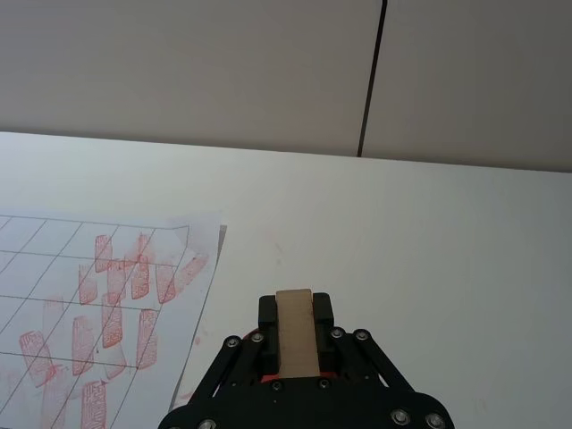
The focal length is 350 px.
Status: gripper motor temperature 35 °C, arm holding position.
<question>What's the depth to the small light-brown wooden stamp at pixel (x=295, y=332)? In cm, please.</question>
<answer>15.2</answer>
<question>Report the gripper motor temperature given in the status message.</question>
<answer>35 °C</answer>
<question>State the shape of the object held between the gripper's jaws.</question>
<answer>It is a narrow rectangular block.</answer>
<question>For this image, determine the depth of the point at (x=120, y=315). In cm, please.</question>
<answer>24.7</answer>
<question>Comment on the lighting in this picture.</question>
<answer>Dim and soft, with a greyish cast.</answer>
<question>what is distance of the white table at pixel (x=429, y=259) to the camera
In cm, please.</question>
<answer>27.7</answer>
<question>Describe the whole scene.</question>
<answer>A black gripper holds a light-brown block above a white surface. On the left lies a sheet of white paper with a drawn grid and many red printed marks. A plain pale wall or panel with a dark vertical seam stands behind the surface.</answer>
